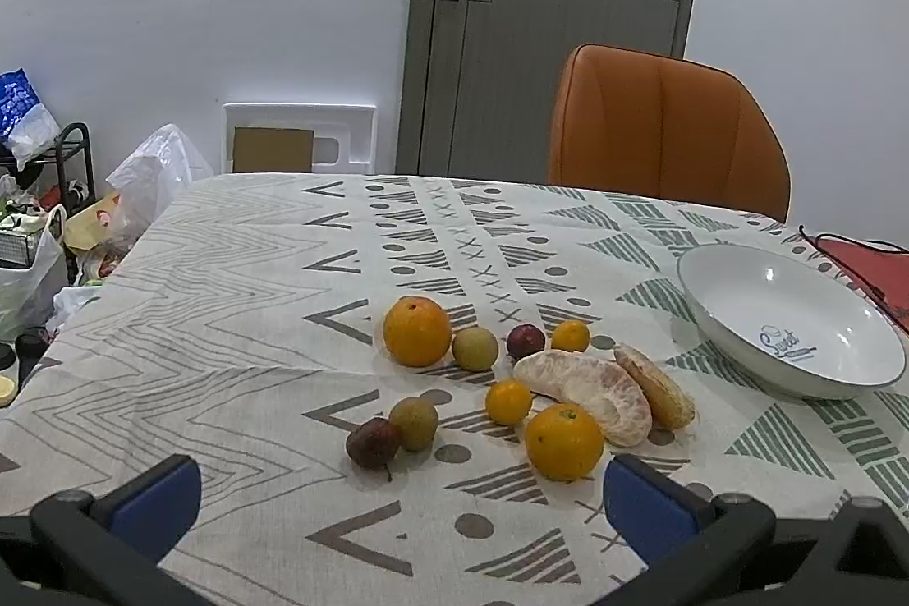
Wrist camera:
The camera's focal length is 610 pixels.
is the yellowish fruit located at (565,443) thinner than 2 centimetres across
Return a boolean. false
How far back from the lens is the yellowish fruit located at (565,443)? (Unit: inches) Looks like 11.2 inches.
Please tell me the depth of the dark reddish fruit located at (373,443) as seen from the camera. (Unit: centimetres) Roughly 28.6 centimetres.
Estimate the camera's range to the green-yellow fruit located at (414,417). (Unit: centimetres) Somewhere near 30.2 centimetres.
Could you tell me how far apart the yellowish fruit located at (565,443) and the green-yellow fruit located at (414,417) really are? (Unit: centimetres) roughly 7.6 centimetres
